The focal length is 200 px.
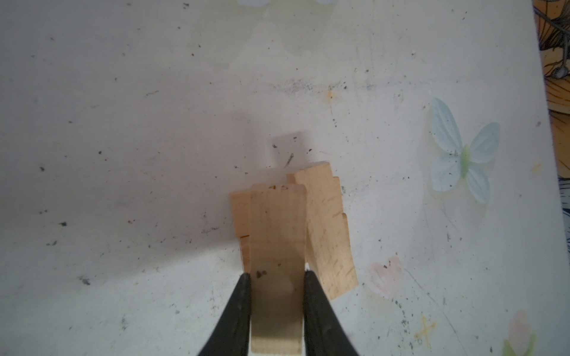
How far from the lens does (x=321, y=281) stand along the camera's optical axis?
0.385ft

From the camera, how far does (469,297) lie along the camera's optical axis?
0.20 m

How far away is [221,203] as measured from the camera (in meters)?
0.13

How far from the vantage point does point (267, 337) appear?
0.09 meters

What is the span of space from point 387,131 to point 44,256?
0.782 ft

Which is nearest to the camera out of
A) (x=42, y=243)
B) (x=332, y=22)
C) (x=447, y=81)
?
(x=42, y=243)

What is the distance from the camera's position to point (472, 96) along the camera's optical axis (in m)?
0.21

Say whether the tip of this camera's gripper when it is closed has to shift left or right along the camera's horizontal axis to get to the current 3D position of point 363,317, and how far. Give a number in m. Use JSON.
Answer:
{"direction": "right", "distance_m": 0.069}

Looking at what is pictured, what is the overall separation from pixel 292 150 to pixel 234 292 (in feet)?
0.31

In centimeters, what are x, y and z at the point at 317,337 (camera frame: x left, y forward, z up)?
(-1.3, 6.4, -5.0)

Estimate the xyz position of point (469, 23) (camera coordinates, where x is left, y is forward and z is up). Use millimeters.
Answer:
(-202, 211, 145)

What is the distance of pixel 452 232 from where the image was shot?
19.2cm

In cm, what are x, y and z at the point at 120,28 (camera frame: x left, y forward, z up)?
(9.2, 11.7, 7.8)

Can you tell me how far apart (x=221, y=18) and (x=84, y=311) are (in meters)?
0.18

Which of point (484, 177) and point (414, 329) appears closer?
point (414, 329)

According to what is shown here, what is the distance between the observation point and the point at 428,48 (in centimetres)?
19.2

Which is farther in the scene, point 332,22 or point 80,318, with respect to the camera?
point 332,22

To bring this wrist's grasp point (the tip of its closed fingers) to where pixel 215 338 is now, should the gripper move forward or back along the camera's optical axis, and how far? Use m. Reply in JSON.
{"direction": "back", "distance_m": 0.034}

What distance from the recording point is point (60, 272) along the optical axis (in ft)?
0.34

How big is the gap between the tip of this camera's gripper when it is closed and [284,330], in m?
0.02

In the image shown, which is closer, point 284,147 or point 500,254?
point 284,147

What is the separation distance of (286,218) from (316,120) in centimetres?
9.1

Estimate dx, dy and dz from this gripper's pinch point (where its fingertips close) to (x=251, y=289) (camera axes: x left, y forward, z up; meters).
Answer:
(0.011, -0.008, 0.003)

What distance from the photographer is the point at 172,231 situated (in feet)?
0.40

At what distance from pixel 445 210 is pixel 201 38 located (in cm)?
24.7

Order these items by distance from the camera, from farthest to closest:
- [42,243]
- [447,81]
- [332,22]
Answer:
[447,81] > [332,22] > [42,243]

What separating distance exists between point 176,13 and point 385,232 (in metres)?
0.21
